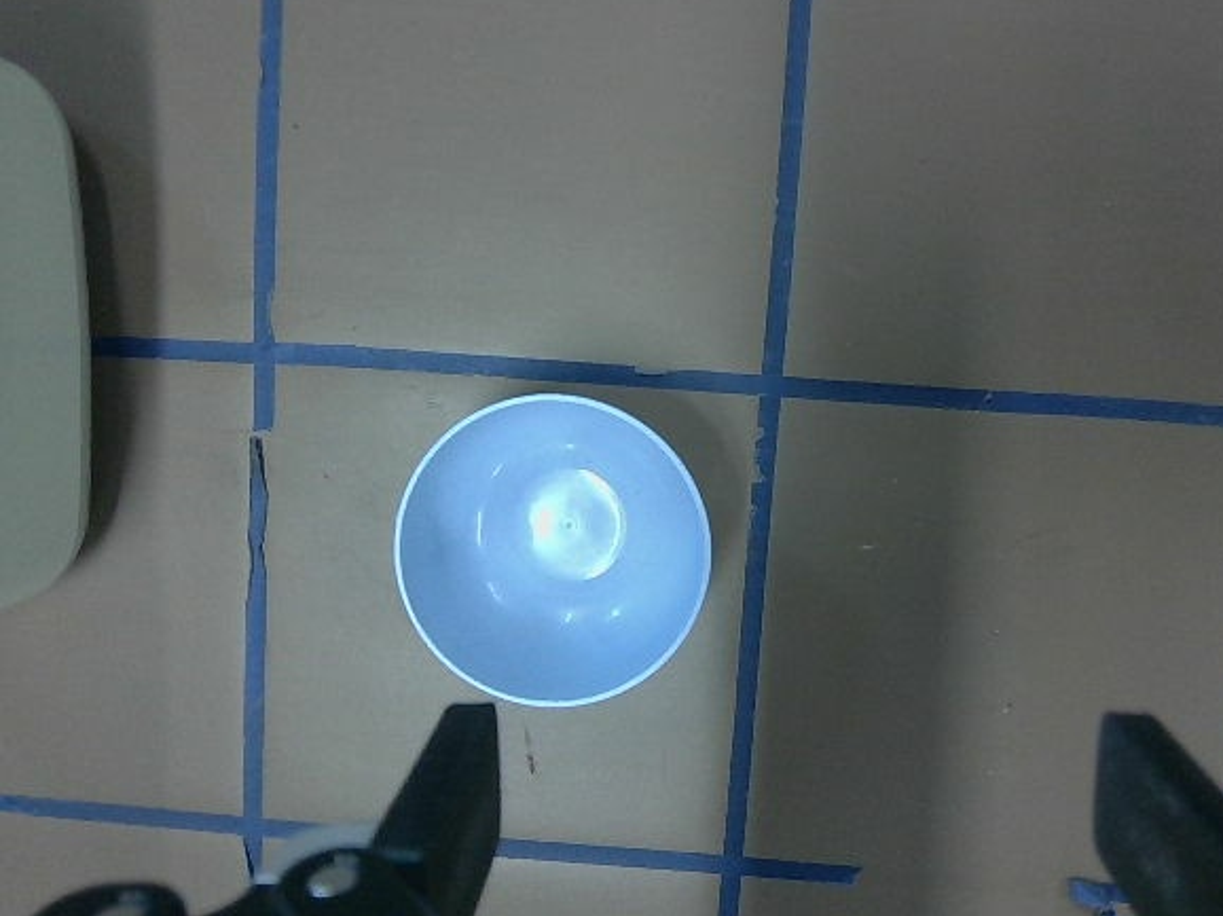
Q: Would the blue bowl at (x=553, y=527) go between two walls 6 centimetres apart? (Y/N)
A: N
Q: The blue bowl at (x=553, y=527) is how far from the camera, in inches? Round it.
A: 18 inches
